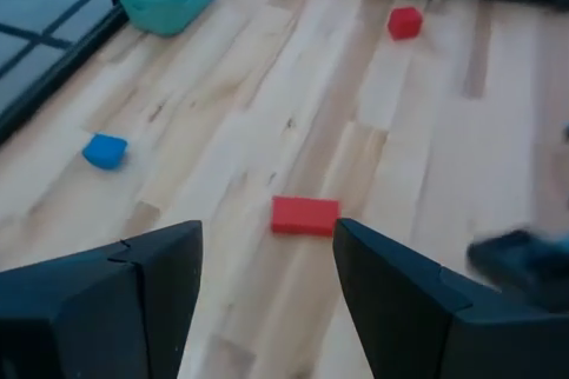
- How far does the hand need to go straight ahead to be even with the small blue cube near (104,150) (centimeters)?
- 28.9 cm
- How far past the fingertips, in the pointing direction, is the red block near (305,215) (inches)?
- 8.4 in
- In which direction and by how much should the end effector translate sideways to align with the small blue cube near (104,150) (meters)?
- left 0.146 m
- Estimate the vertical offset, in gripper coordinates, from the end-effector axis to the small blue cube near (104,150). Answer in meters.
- down 0.061 m
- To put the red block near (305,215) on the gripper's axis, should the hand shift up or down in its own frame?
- down
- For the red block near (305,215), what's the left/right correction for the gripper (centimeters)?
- right 5.5 cm
